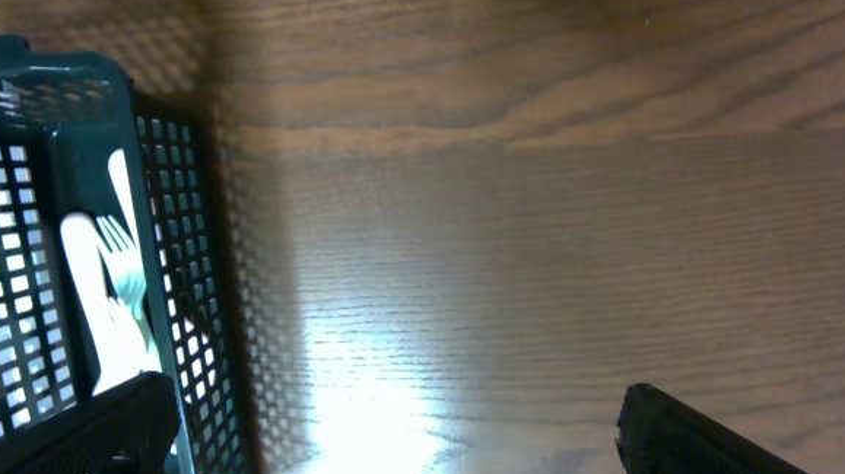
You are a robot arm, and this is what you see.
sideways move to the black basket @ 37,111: 8 in left.
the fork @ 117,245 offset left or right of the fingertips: 7 in left.
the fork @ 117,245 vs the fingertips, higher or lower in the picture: Higher.
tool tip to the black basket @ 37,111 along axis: 7 in.
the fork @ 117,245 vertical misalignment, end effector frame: 2 in down.
